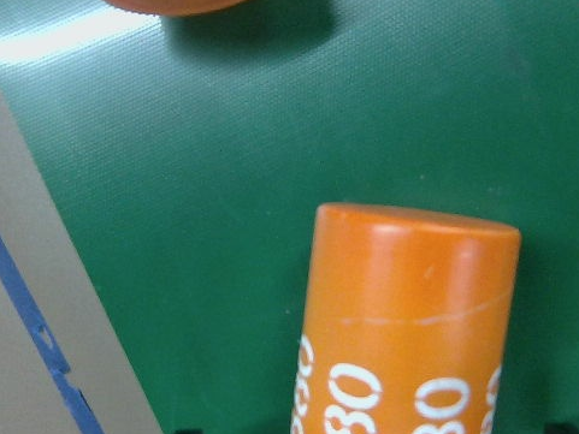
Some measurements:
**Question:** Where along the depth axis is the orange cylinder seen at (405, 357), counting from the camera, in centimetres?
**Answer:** 11 cm, roughly.

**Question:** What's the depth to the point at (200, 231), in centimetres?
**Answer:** The camera is 16 cm from the point at (200, 231).

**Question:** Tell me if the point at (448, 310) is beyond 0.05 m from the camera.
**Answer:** Yes.

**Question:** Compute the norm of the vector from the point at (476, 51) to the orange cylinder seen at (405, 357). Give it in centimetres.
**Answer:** It comes to 8 cm.

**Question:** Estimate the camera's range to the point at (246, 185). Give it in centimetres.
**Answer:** About 15 cm from the camera.

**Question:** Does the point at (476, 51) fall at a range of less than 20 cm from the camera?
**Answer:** Yes.

